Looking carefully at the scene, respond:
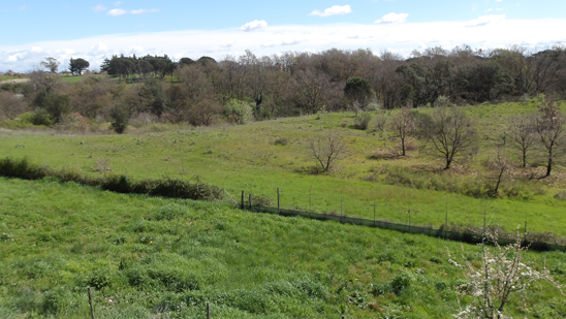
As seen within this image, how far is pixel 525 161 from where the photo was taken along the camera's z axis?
98.3 feet

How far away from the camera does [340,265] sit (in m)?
13.7

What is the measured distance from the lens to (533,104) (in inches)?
1881

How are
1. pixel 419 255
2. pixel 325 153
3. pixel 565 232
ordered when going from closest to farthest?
pixel 419 255 → pixel 565 232 → pixel 325 153

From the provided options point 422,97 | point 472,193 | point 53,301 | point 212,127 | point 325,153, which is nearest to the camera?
point 53,301

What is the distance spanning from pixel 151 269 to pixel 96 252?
12.0 ft

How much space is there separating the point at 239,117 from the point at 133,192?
3739 centimetres

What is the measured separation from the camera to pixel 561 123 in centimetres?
2893

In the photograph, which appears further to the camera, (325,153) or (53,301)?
(325,153)

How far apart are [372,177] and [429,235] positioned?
1138 cm

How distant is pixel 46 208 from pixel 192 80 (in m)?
54.3

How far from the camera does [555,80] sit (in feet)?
204

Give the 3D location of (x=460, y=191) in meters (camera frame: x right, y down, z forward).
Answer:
(11.74, 2.12, 24.94)

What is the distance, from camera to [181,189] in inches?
827

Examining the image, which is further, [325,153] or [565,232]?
[325,153]

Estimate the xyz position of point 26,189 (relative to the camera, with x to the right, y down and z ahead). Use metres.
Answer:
(-14.45, 1.68, 21.20)

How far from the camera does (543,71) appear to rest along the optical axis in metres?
61.5

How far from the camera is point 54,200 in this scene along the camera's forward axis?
1954 cm

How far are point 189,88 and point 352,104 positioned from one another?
30.3 metres

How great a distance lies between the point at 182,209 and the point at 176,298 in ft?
29.5

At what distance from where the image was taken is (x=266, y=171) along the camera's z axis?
3007 cm

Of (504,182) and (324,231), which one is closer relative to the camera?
(324,231)

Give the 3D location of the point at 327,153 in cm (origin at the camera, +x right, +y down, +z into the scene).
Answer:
(380, -53, 3179)
